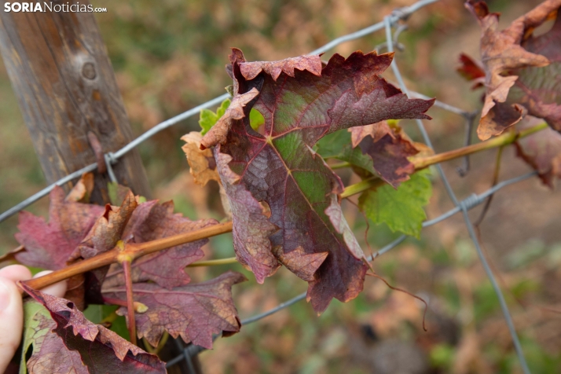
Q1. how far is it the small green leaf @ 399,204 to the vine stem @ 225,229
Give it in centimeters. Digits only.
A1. 11.9

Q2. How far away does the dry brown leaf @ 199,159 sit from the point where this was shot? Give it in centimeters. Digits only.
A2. 35.0

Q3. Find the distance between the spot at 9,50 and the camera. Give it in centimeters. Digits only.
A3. 39.1

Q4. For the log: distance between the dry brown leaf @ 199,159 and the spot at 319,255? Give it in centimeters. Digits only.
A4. 9.2

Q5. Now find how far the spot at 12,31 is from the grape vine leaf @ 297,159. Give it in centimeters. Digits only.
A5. 20.3

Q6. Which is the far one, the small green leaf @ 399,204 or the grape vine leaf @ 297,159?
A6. small green leaf

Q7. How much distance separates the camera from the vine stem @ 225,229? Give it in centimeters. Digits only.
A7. 34.1

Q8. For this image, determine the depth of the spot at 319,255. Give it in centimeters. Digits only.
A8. 30.4

